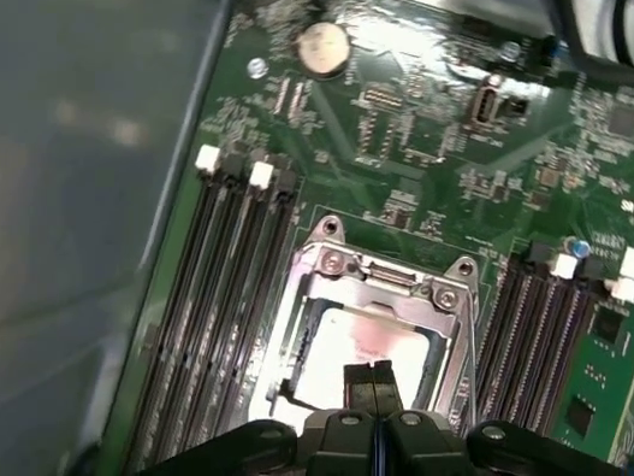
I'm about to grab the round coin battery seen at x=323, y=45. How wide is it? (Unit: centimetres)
2.1
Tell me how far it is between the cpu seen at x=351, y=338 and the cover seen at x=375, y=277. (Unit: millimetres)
24
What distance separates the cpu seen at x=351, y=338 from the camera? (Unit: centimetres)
18.2
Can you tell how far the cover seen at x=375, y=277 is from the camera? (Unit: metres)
0.184
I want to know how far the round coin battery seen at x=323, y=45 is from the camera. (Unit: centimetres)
18.4
